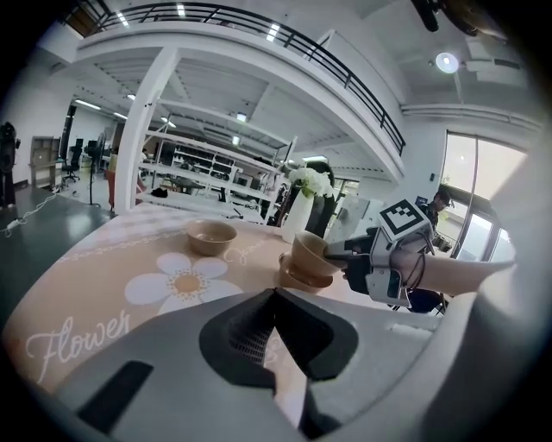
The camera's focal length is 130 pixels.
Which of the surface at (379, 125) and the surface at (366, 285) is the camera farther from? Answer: The surface at (379, 125).
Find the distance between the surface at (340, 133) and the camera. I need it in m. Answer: About 2.35 m.
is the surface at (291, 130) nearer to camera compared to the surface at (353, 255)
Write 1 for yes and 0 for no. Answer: 0
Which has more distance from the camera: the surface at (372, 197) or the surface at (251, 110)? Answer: The surface at (372, 197).
